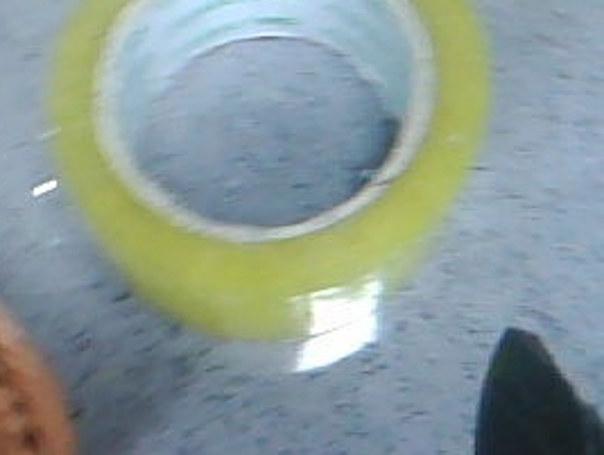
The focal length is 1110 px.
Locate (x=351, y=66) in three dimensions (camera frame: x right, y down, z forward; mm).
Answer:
(14, -47, 328)

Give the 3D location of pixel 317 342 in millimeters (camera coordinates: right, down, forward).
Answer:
(4, 31, 302)

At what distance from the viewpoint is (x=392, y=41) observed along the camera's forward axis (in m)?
0.291

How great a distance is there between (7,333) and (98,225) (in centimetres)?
3.9

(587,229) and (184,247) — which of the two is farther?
(587,229)

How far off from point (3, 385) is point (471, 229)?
139 mm

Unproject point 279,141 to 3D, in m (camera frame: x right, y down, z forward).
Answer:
(-0.007, -0.025, 0.321)

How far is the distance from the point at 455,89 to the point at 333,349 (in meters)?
0.077

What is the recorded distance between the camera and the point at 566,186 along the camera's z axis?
0.315 metres

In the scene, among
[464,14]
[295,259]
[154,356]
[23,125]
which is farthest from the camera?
[23,125]

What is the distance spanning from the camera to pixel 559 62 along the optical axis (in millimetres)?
327

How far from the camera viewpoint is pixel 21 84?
32.7cm

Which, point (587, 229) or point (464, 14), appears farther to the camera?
point (587, 229)

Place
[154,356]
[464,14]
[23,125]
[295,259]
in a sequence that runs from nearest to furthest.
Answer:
[295,259]
[464,14]
[154,356]
[23,125]

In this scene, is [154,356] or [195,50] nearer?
[154,356]

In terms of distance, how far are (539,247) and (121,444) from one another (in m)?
0.125

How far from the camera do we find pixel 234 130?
0.323 metres

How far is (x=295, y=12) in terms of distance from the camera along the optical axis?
31.7cm

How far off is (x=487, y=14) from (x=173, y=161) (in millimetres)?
102

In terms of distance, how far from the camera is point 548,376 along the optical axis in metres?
0.115

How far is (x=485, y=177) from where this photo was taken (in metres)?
0.316

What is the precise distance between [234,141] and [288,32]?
0.037 meters

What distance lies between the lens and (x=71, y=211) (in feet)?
1.032
